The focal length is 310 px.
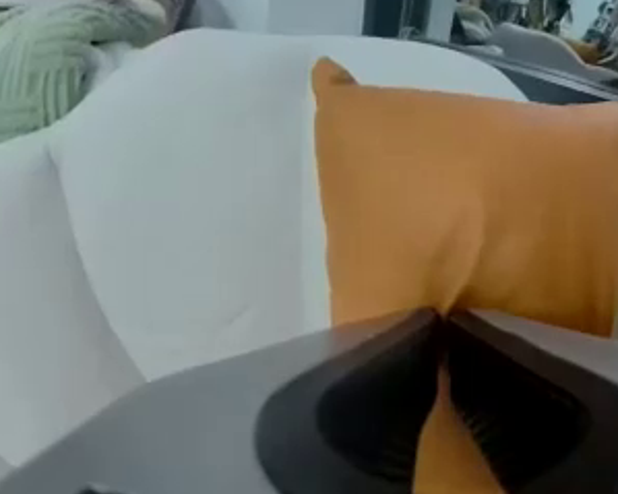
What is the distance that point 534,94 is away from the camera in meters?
0.423

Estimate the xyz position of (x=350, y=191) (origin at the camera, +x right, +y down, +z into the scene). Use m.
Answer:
(0.017, -0.023, 0.133)

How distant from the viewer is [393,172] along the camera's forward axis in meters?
0.120

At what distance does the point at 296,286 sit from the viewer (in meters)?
0.275

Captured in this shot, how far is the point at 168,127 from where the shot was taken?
24.6 centimetres

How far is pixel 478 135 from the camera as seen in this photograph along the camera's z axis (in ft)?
0.352

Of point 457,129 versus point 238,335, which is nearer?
point 457,129

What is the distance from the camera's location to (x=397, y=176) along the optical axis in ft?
0.390

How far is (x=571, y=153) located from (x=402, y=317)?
0.329 ft

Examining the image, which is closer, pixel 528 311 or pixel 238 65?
pixel 528 311

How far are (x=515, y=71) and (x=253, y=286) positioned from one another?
574 mm

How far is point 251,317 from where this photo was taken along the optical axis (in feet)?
0.896

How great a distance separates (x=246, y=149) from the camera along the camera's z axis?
9.77 inches

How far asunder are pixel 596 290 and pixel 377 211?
0.102 m

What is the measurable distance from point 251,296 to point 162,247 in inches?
3.06

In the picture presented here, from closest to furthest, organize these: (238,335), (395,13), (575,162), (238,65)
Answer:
(575,162), (238,65), (238,335), (395,13)

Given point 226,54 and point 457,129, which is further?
point 226,54

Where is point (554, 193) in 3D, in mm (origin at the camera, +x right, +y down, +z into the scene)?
(98, -18, 99)

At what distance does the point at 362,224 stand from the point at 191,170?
17.0 centimetres

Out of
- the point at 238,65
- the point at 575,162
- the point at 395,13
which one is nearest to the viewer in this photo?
the point at 575,162

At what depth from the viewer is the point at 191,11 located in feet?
1.341

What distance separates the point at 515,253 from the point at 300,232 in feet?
0.598

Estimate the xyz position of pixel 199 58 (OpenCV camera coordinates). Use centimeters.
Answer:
(-10.3, -14.8, 24.6)
